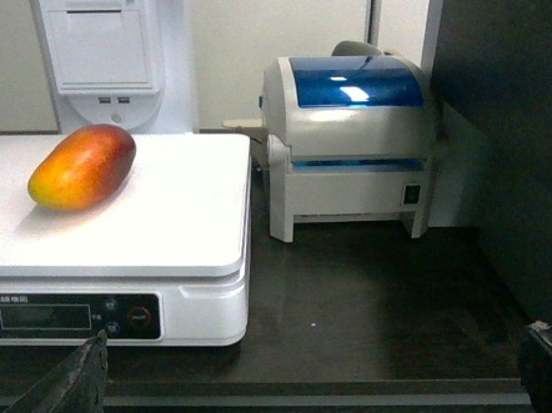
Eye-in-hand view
Counting only the direction the gripper points, the mango at (x=89, y=166) is ahead of the jaw tips by 0.305 meters.
For the fingers to line up with the white-and-blue printer at (x=352, y=120), the hand should shift 0.074 meters to the right.
With respect to the fingers, the mango at (x=89, y=166) is located on the left.
The forward distance from the fingertips along the approach axis to the white-and-blue printer at (x=352, y=120) is 0.406 meters.
